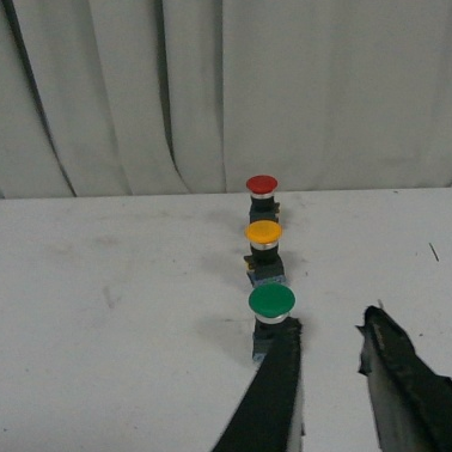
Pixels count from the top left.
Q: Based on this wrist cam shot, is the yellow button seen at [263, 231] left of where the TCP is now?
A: Yes.
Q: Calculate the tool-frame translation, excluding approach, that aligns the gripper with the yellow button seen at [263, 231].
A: Left 19 millimetres, then down 180 millimetres.
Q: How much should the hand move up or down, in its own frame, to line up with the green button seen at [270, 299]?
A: Down 179 millimetres.
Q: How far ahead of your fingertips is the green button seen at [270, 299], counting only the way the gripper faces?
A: About 224 millimetres.
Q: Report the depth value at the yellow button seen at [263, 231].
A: About 476 millimetres.
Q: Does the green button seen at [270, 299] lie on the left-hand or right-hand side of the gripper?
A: Left.
